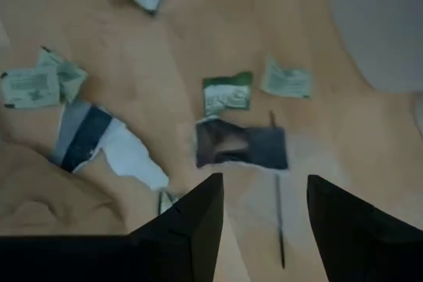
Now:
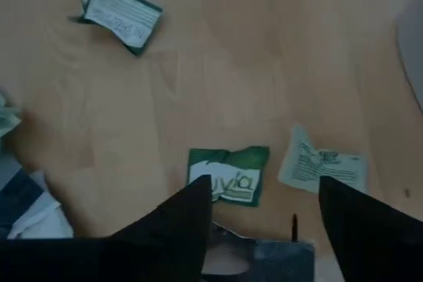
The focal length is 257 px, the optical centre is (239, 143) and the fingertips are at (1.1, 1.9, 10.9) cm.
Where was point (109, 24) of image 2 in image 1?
out of view
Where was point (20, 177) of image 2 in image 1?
[94, 109]
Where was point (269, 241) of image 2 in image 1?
[258, 128]
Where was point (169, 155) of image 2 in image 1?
[188, 84]
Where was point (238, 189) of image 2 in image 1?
[236, 99]
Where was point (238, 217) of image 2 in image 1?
[238, 117]
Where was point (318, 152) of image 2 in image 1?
[282, 70]
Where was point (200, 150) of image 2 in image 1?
[209, 78]
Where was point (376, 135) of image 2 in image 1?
[314, 57]
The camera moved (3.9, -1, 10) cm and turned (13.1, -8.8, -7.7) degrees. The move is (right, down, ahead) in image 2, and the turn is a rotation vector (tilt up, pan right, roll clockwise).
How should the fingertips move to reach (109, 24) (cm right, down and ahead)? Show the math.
Same point in image 1: out of view, so can't triangulate
Depth: about 17.0 cm
Right of the camera: about -8.7 cm
Down from the camera: about -8.0 cm
Offset = (right, down, depth) - fingertips = (-8.7, -8.0, 17.0) - (1.1, 1.9, 10.9) = (-9.8, -9.9, 6.1) cm
Would closing now pinch that exact spot? no
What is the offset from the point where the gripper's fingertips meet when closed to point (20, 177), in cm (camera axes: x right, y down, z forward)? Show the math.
Same point in image 1: (94, 109)
Lens distortion: small
Corrected for the turn = (94, 109) rotated by (-13.1, 8.8, 7.7) degrees = (145, 153)
Disparity in x = 145 - 20 = 125 px
Pixels from centre = 145 - 239 = -94 px
Depth = (focal length * move right - pixels from centre * move ahead) / disparity = (257 * 3.9 - (-94) * 10) / 125 = (1002.3 - (-940)) / 125 = 1942.3 / 125 = 15.5 cm
Right of the camera: about -13.4 cm
Down from the camera: about 2.1 cm
Offset = (right, down, depth) - fingertips = (-13.4, 2.1, 15.5) - (1.1, 1.9, 10.9) = (-14.5, 0.2, 4.6) cm
Would closing now pinch that exact spot? no
